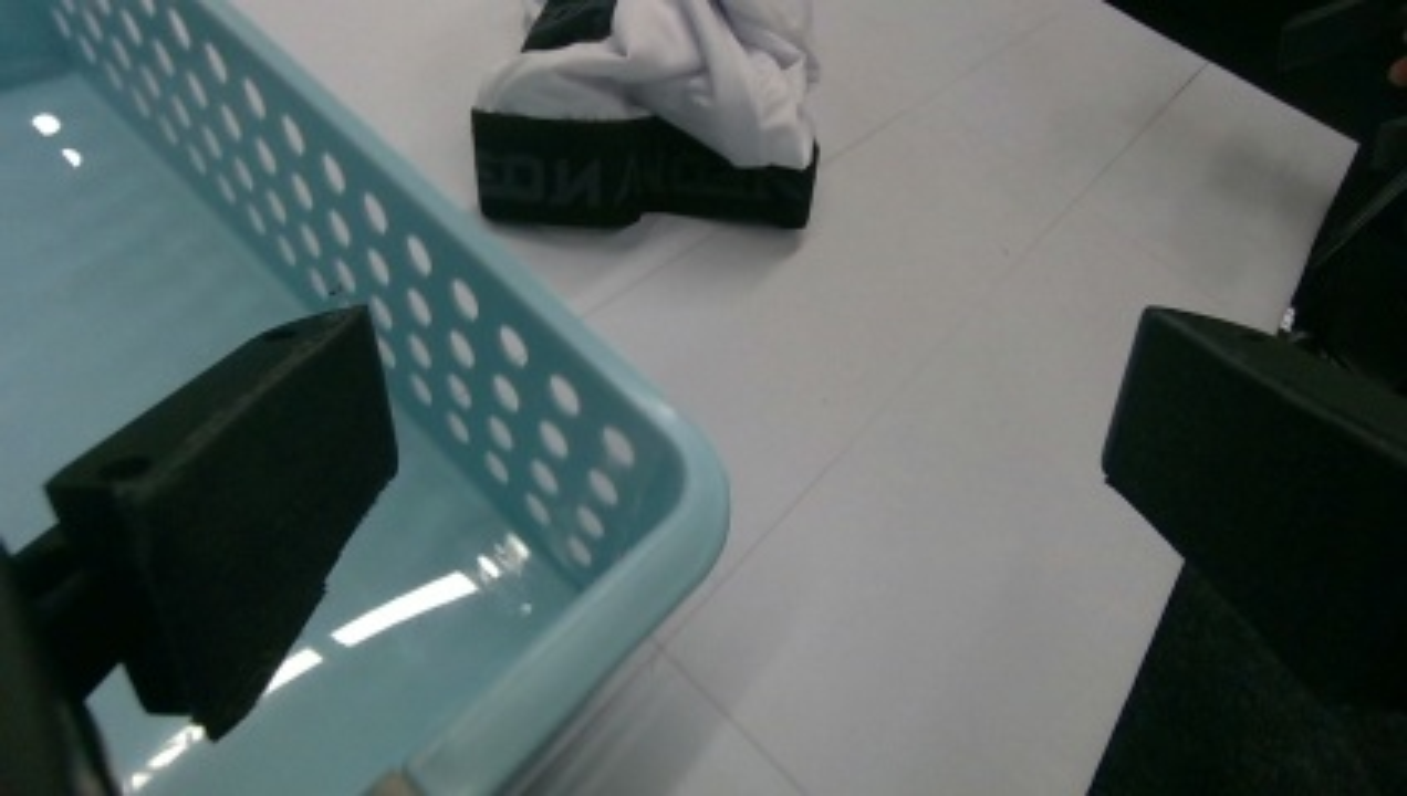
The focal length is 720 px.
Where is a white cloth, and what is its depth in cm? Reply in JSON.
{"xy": [705, 61], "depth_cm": 22.9}
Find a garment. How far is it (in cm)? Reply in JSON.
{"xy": [642, 114], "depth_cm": 24.7}
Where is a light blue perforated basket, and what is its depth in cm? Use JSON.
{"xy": [197, 177], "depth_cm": 21.7}
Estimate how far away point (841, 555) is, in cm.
21.2
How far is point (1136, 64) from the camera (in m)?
0.457
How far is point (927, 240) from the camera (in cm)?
30.7
